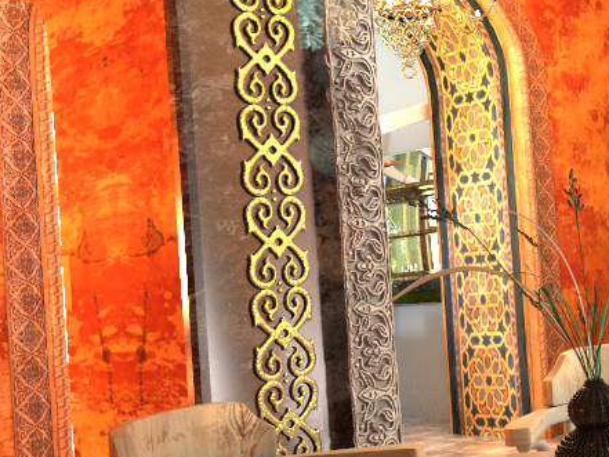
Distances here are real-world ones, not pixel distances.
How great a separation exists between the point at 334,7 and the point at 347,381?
146cm

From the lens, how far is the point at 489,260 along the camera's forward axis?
9.83 meters

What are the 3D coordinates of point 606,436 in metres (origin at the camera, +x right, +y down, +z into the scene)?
(0.63, 0.45, 2.44)

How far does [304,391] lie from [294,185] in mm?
781

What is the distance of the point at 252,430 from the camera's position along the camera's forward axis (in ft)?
10.5

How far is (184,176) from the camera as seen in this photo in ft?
14.8

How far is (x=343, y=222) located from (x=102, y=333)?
3.53ft

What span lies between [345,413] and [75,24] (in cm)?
192

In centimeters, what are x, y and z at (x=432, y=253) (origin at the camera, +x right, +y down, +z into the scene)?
(120, 24, 1138)

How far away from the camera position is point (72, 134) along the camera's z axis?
5.27 metres

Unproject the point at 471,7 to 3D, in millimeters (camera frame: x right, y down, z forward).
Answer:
(1280, -1785, 9548)

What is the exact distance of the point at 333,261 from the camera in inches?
188

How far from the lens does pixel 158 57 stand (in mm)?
4603

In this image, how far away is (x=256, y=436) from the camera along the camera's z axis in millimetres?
3204

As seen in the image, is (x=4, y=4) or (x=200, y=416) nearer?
(x=200, y=416)

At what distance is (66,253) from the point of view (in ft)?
17.6

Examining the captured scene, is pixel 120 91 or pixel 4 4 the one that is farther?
pixel 4 4

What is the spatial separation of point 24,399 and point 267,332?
10.6 ft

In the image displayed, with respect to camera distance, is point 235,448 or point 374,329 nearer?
point 235,448

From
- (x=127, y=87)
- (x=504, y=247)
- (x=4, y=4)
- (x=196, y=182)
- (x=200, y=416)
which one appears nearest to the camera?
(x=200, y=416)

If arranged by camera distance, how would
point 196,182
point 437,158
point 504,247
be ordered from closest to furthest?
point 196,182, point 504,247, point 437,158

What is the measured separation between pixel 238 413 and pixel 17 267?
4515 mm

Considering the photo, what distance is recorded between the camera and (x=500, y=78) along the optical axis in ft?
31.6
